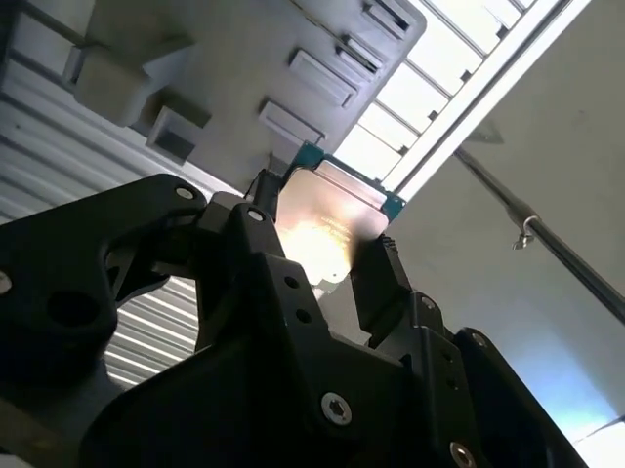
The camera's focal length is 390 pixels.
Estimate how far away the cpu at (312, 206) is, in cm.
14.9
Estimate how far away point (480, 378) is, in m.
0.101
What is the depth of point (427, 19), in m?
0.303
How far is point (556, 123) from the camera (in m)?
1.182
